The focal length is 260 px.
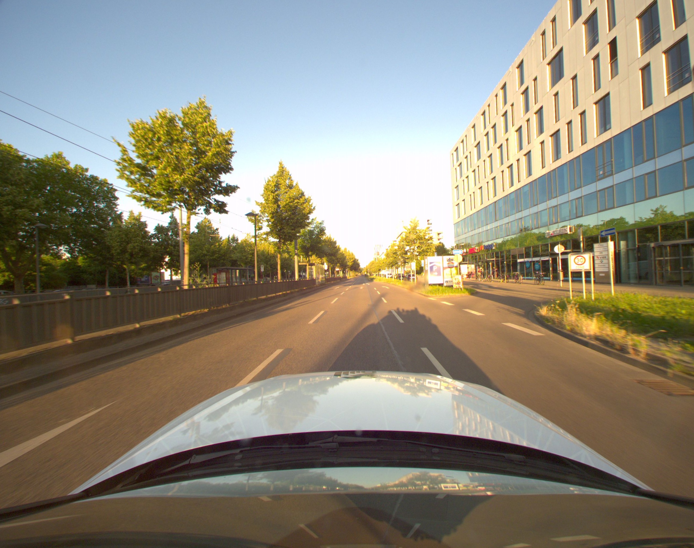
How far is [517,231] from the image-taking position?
31169 millimetres

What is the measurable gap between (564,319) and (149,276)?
2901 inches

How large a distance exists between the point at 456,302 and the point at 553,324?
6.15 metres

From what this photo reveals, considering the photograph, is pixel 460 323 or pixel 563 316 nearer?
pixel 563 316

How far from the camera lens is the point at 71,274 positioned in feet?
153

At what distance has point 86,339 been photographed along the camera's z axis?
500cm

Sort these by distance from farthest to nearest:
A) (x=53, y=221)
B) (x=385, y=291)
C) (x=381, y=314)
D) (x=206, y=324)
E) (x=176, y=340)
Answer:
1. (x=53, y=221)
2. (x=385, y=291)
3. (x=381, y=314)
4. (x=206, y=324)
5. (x=176, y=340)

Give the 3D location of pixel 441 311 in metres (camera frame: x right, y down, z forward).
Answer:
(3.49, 1.48, 10.10)

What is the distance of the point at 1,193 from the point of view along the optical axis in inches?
789

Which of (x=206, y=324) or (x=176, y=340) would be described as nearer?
(x=176, y=340)

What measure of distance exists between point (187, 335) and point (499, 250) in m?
37.8

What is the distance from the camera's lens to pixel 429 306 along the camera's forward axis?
11.5 m

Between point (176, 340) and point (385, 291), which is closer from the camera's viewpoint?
point (176, 340)

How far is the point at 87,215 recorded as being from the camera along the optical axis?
29494 millimetres

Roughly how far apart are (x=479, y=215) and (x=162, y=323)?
4391 cm

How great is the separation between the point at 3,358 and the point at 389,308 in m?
10.1

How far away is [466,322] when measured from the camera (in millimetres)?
7762

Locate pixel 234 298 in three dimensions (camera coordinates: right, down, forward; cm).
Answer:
(-502, 109, 1113)

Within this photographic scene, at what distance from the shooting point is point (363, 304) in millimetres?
13083

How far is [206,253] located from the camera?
28261mm

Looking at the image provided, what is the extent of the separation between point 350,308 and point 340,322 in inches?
140

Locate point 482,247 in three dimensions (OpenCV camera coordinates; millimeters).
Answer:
(19956, -3770, 39721)

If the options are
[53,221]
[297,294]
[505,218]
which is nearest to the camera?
[297,294]
